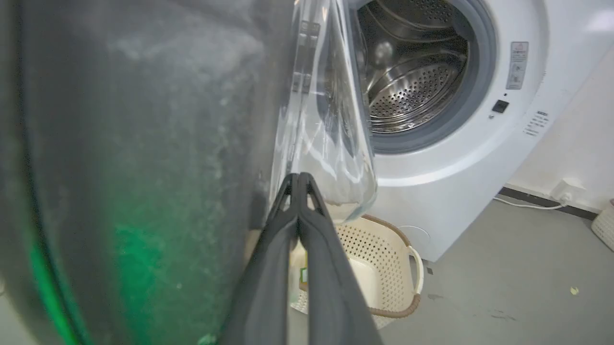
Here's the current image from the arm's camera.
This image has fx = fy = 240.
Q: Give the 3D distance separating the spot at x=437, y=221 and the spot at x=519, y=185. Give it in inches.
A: 30.9 inches
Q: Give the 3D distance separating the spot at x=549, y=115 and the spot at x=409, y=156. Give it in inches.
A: 9.9 inches
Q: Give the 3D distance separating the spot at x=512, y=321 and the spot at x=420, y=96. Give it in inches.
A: 25.5 inches
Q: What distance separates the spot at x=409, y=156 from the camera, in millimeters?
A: 526 millimeters
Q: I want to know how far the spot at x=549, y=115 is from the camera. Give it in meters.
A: 0.397 meters
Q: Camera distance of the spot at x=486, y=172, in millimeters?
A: 482 millimeters
